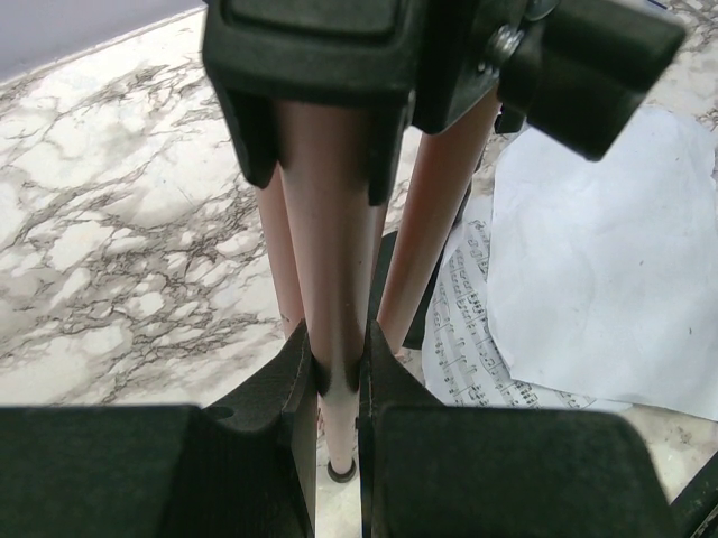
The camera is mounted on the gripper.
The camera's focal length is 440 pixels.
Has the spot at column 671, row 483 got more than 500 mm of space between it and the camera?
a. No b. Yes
a.
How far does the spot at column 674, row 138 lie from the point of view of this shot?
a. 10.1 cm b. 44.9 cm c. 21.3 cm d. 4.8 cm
b.
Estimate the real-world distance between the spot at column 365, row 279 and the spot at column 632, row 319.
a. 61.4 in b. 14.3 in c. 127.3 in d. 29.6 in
b.
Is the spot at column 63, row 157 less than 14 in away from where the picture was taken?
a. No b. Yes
a.
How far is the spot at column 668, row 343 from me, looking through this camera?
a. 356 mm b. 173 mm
a.
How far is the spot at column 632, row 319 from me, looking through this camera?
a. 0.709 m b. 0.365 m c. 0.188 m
b.
